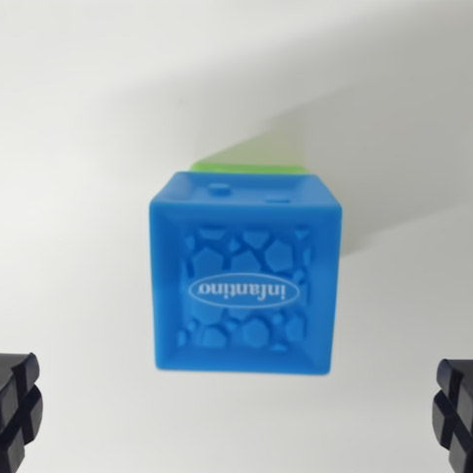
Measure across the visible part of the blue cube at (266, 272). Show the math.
Actual span ≈ 5.3 cm
Edge pixels: (152, 268), (337, 275)
Span in pixels = √((337 - 152)² + (275 - 268)²) = 185 px
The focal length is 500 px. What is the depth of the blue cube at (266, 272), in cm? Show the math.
Depth = focal length × actual span / span in pixels = 500 × 5.3 / 185 = 14.3 cm
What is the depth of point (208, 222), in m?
0.140
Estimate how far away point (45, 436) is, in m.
0.282
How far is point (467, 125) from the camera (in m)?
0.233
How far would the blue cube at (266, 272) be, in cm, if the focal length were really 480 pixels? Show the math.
Depth = focal length × actual span / span in pixels = 480 × 5.3 / 185 = 13.8 cm
